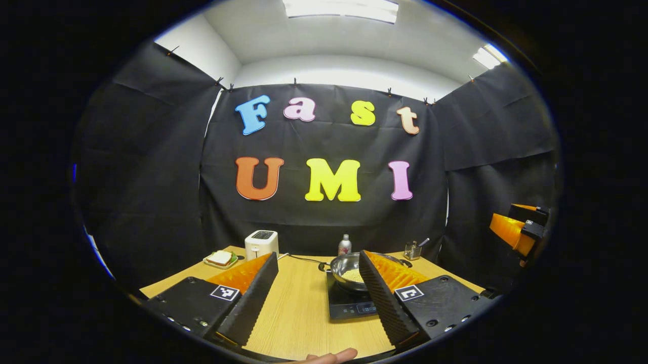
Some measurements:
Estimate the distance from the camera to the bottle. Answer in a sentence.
The estimated depth of the bottle from the camera is 69.5 centimetres.
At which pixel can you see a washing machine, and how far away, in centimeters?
There isn't a washing machine in this view.
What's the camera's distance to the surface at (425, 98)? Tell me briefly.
The surface at (425, 98) sits 116.4 centimetres from the camera.
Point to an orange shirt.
No orange shirt in view, so I can't say.
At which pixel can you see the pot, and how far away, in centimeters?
(349, 270), 52.7 centimetres
